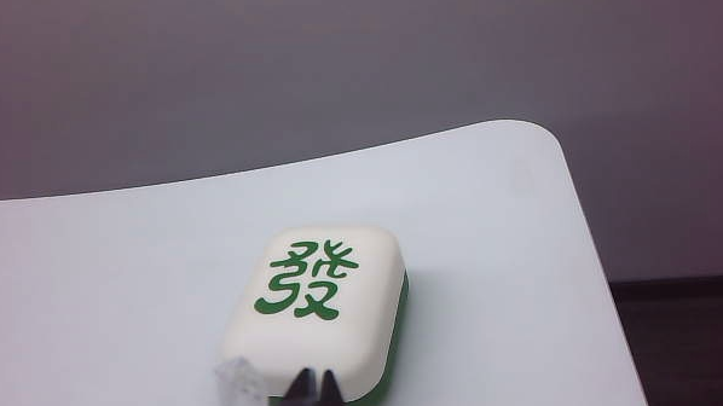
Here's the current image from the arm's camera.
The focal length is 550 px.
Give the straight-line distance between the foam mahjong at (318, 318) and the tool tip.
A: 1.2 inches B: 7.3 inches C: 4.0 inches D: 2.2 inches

B

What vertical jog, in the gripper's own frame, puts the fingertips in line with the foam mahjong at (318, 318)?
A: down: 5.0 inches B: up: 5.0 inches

A

